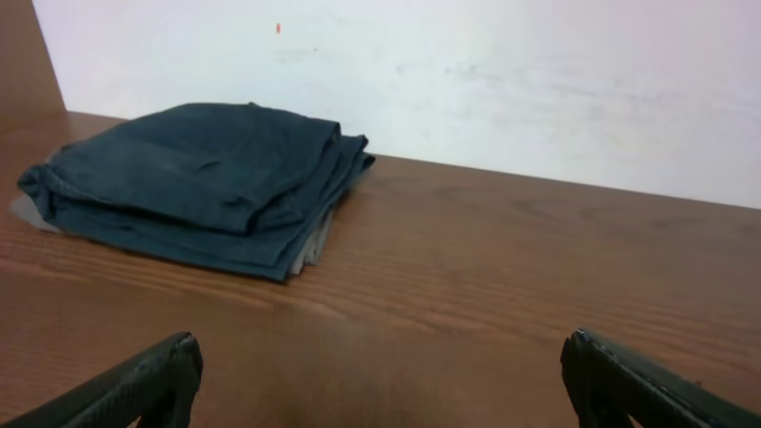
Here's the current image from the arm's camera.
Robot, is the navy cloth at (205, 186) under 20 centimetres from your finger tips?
no
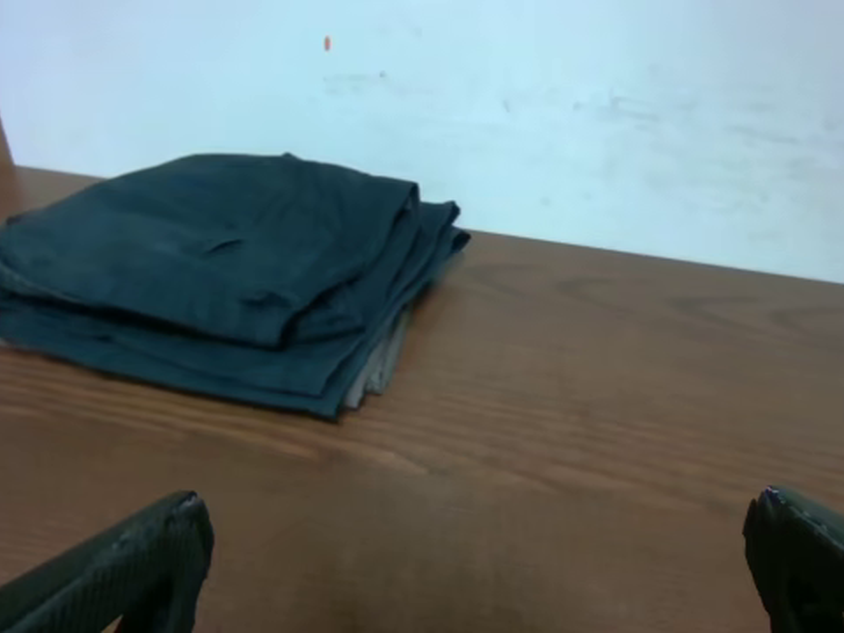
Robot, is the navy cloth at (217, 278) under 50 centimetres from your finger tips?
yes
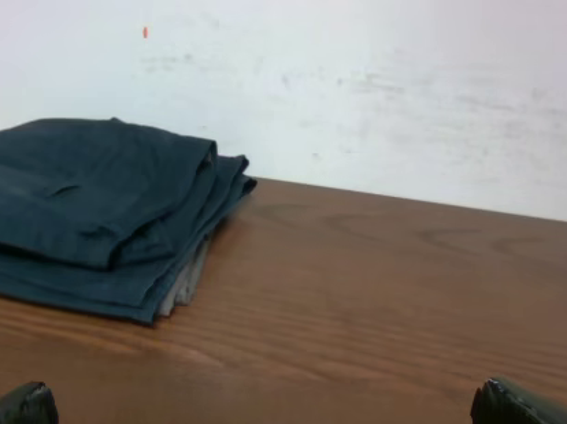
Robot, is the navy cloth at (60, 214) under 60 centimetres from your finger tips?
yes
